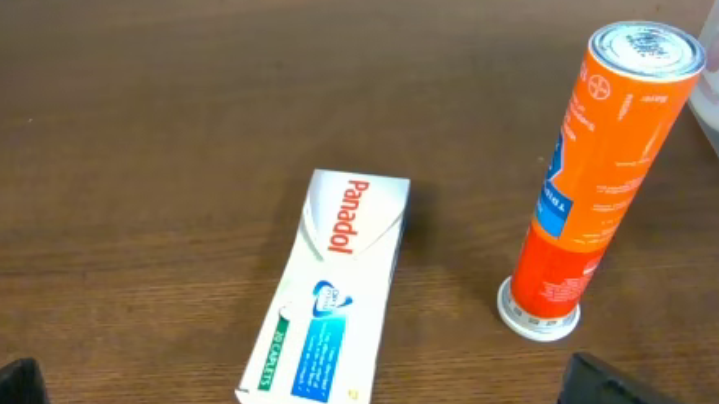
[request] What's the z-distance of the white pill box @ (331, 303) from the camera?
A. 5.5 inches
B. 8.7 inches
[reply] B.
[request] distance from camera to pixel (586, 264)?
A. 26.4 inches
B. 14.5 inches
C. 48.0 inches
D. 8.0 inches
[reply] D.
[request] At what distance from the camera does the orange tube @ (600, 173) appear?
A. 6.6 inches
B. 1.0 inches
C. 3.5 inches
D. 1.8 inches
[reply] A.
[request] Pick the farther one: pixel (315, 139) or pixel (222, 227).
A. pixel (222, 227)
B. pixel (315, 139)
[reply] B.
